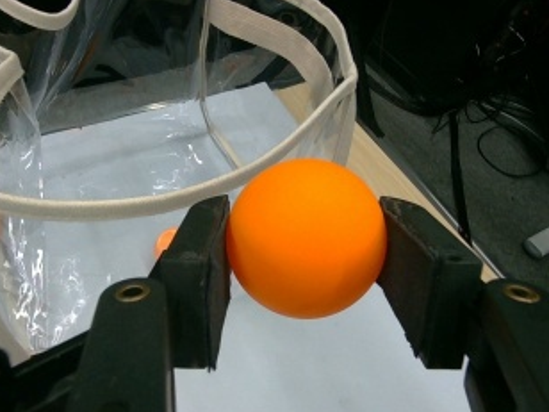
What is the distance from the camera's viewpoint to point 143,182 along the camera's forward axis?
0.407 m

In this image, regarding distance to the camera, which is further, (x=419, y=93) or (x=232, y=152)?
(x=419, y=93)

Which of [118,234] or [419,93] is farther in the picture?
[419,93]

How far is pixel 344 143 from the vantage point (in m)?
0.258

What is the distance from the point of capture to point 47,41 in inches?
10.12

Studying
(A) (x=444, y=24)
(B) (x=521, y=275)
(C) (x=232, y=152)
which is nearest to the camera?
(C) (x=232, y=152)

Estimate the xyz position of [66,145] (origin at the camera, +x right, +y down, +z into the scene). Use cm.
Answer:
(-22.5, -6.6, 41.6)

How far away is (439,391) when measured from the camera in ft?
1.082

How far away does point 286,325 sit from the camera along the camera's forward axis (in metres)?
0.343

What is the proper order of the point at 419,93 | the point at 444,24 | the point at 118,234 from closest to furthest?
the point at 118,234 → the point at 444,24 → the point at 419,93

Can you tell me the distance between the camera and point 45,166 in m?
0.397

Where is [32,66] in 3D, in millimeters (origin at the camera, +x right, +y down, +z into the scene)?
(-170, -98, 269)

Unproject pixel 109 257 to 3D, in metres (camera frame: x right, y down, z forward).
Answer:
(-0.151, 0.047, 0.353)

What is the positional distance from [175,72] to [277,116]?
0.143m

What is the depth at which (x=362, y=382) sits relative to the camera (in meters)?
0.325

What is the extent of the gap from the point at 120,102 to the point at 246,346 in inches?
11.59

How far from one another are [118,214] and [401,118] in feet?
5.106

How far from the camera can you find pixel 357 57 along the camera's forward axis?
58.91 inches

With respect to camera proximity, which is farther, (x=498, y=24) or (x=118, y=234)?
(x=498, y=24)

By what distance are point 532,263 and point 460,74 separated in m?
0.760

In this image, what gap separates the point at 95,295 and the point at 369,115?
1.348m

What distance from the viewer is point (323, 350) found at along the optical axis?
0.336 metres

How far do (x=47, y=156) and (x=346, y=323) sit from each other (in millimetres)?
348
